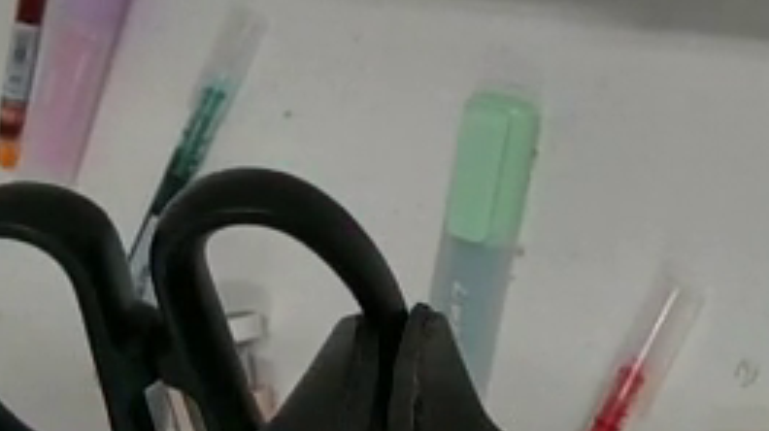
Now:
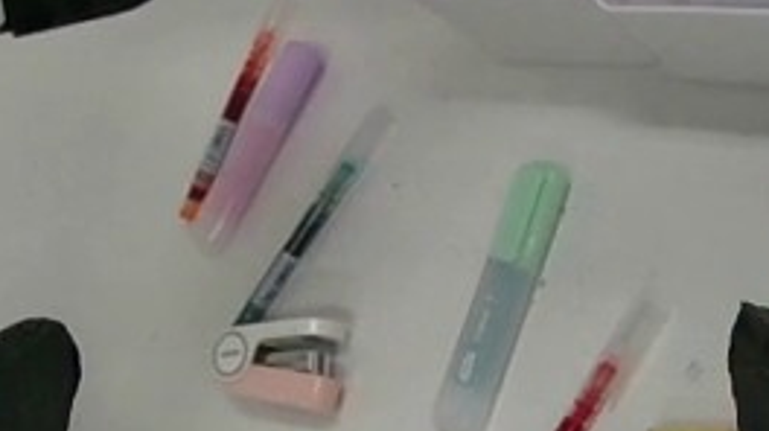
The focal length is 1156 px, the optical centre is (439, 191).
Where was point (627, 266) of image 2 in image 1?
[637, 231]
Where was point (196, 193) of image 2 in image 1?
[7, 129]
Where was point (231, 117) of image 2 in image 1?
[29, 19]
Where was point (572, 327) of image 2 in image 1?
[571, 313]
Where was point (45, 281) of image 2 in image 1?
out of view
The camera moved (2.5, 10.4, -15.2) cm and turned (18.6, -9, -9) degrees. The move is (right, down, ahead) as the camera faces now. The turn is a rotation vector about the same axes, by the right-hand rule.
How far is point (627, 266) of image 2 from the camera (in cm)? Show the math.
In image 1: (637, 231)
Lens distortion: small
With the camera's turn undone = (637, 231) rotated by (-18.6, 9, 9) degrees = (812, 686)
Shift in y = 686 − 266 = 420 px
Pixels from centre = 686 − 191 = 495 px
Depth = (focal length × move down − pixels from centre × move ahead) / shift = (1156 × 10.4 − 495 × (-15.2)) / 420 = (12022.4 − (-7524)) / 420 = 19546.4 / 420 = 46.5 cm
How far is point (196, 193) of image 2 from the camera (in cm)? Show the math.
In image 1: (7, 129)
Lens distortion: small
With the camera's turn undone = (7, 129) rotated by (-18.6, 9, 9) degrees = (181, 453)
Shift in y = 453 − 193 = 260 px
Pixels from centre = 453 − 191 = 262 px
Depth = (focal length × move down − pixels from centre × move ahead) / shift = (1156 × 10.4 − 262 × (-15.2)) / 260 = (12022.4 − (-3982.4)) / 260 = 16004.8 / 260 = 61.6 cm
